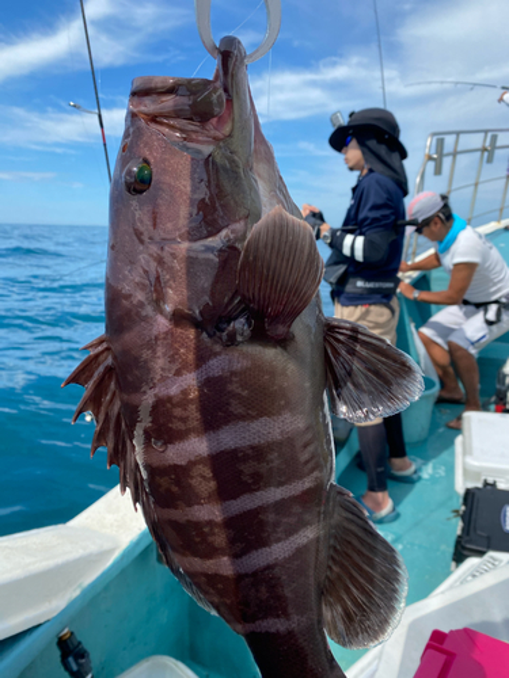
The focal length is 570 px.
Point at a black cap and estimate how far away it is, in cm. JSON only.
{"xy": [369, 125], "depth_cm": 232.6}
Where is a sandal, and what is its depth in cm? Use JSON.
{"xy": [380, 514], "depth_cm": 250.1}
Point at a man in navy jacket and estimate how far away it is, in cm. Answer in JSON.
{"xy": [372, 275], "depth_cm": 244.5}
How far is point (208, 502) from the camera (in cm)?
100.1
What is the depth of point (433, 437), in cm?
323.6
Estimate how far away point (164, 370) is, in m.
0.978
